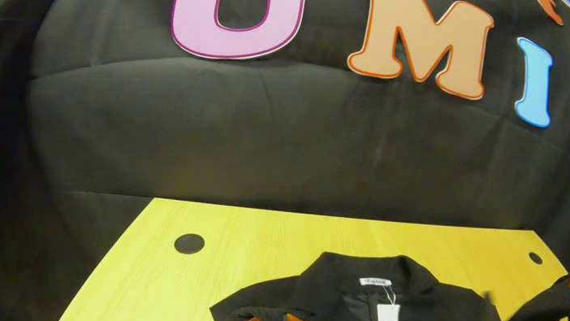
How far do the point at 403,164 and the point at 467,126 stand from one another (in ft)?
0.631

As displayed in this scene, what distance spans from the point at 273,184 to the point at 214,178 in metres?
0.125

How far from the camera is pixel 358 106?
473 millimetres

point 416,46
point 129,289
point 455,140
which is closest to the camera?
point 129,289

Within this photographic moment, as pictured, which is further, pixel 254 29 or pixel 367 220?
pixel 367 220

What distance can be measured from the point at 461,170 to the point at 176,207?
2.170 ft

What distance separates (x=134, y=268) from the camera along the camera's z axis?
1.042 feet

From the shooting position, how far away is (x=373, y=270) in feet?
1.111

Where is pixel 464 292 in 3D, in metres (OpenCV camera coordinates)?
(0.288, 0.215, 0.279)

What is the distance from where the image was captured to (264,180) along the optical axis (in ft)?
1.741

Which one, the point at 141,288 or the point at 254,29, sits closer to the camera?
the point at 141,288

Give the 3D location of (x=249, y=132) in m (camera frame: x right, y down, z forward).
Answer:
(-0.068, -0.062, 0.497)

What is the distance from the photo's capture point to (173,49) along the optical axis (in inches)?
17.21

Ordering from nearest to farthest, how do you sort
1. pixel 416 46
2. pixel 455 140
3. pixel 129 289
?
pixel 129 289, pixel 416 46, pixel 455 140

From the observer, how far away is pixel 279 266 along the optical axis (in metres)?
0.366

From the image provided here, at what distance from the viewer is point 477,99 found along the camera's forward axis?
44.2 cm

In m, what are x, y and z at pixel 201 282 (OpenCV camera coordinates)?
(-0.121, 0.194, 0.315)

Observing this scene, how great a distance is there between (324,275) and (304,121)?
1.028 feet

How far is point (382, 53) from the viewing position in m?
0.429

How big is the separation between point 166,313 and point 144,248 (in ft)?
0.519

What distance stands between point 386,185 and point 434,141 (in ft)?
0.516

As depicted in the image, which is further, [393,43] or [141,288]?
[393,43]

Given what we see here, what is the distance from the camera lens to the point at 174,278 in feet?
1.028
